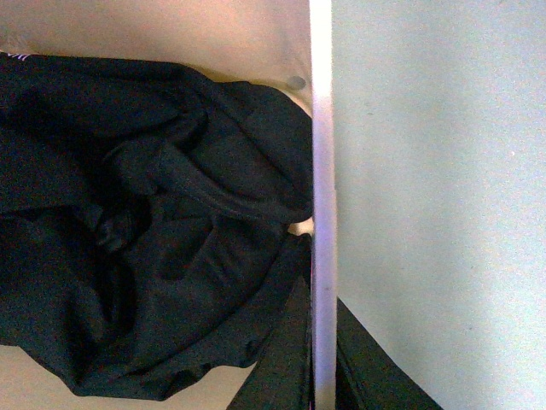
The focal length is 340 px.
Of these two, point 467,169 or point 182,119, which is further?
point 467,169

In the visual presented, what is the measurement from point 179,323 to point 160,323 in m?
0.012

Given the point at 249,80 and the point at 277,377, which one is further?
the point at 249,80

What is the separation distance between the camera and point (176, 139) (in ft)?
0.816

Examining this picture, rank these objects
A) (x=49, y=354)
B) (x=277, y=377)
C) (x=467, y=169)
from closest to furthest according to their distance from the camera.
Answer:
(x=277, y=377)
(x=49, y=354)
(x=467, y=169)

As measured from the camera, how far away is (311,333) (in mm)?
79

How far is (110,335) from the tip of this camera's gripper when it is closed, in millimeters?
179

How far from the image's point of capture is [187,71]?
9.90 inches

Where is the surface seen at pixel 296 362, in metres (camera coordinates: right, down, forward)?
(0.005, 0.031, 0.068)

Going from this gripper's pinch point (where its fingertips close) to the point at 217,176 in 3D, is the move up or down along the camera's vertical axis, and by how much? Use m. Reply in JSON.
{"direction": "up", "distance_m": 0.046}

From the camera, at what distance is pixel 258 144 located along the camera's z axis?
24.7 cm

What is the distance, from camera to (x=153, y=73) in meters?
0.249

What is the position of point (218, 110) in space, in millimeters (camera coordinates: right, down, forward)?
(-41, -74, 255)

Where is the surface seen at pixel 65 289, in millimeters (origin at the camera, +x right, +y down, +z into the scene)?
(-135, 53, 219)

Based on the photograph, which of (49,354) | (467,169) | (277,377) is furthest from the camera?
(467,169)

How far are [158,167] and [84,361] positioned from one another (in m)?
0.137

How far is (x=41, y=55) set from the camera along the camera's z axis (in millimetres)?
246

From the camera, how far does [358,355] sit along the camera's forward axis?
7.0cm

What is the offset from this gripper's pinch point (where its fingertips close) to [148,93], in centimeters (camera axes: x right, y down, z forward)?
(-9.9, -10.7, 14.6)

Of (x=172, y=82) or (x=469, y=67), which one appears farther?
(x=469, y=67)

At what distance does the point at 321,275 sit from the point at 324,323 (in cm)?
1.1

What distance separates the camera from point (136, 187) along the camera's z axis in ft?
0.866

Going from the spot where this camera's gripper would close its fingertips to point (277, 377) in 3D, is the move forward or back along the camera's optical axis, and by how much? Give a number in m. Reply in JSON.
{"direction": "back", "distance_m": 0.036}

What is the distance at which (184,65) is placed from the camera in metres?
0.250

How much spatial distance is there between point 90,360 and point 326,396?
7.95 inches

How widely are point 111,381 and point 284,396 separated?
202 mm

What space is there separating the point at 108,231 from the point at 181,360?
0.111 meters
